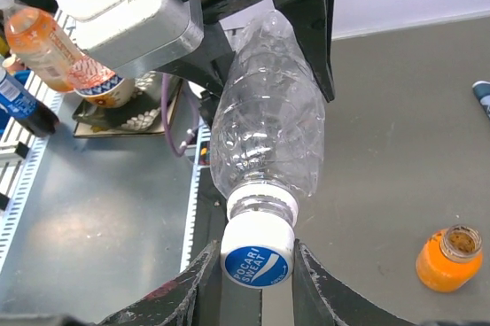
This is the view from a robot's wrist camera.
[request] Is the horizontal gap from the squat orange bottle at (447, 259) to the right edge bigger than half the image width?
[reply] no
[request] Is it false or true that the squat orange bottle at (447, 259) lies on the side of the white cap at (258, 259) opposite the right?
[reply] false
